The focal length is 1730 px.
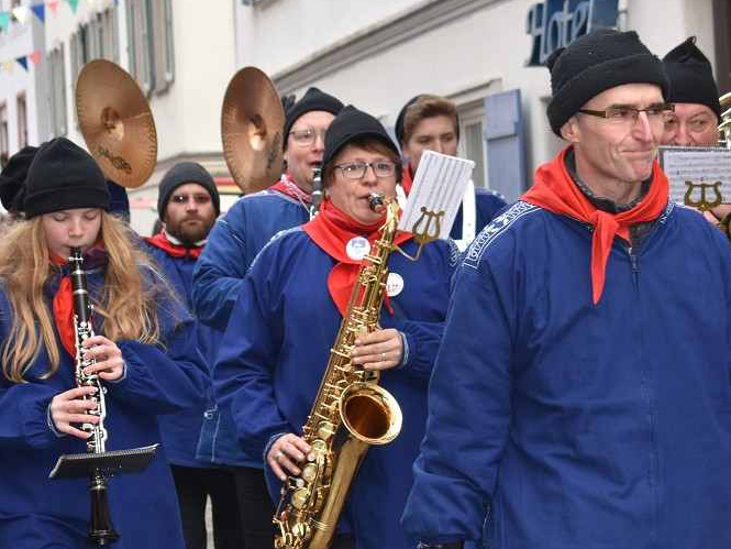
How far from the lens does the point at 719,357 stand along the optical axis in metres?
3.92

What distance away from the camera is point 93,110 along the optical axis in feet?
30.3

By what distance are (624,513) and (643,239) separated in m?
0.63

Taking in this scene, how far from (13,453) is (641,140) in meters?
2.34

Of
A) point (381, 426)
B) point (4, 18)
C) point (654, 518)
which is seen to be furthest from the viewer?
point (4, 18)

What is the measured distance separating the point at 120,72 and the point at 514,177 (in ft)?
14.5

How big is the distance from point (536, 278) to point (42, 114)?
32.0 meters

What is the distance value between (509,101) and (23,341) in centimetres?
809

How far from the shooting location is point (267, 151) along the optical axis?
8.79 m

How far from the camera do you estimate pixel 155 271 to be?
5736 mm

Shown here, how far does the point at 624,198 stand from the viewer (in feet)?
13.1

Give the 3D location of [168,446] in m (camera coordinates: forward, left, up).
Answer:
(7.14, 0.81, -0.70)

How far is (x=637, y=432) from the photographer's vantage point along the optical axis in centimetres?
379

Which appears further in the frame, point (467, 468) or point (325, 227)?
point (325, 227)

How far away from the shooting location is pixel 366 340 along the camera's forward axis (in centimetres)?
518

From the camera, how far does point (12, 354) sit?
534 centimetres

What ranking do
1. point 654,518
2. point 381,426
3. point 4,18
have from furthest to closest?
point 4,18
point 381,426
point 654,518

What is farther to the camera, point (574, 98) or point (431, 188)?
point (431, 188)

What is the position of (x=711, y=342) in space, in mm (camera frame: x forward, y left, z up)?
(3902, -787, -155)

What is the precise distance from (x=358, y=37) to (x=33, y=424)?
1147 centimetres

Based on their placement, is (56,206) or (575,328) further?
(56,206)

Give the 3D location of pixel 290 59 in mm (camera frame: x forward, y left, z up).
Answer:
(18794, 812, 2330)

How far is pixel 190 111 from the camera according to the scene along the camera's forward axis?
24.0 m
